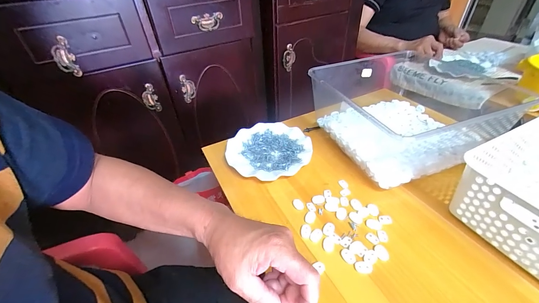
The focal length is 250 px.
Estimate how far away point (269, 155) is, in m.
0.54
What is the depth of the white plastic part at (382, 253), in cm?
36.9
